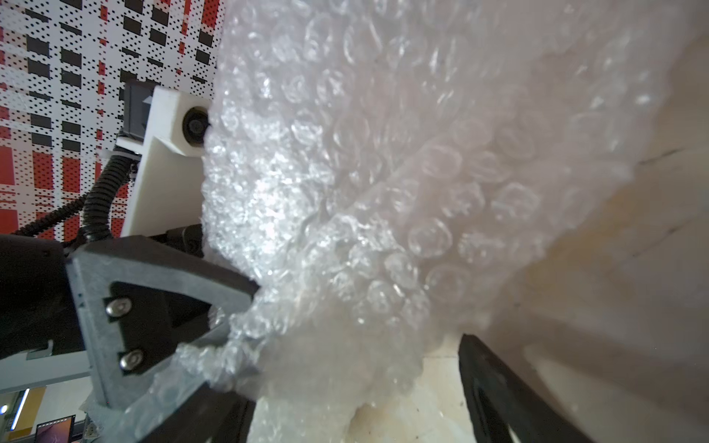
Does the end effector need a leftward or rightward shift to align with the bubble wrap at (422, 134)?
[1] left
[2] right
2
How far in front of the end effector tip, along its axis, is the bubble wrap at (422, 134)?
0.8 cm
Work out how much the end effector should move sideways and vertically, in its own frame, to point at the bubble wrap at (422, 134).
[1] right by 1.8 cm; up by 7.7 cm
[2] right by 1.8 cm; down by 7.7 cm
1
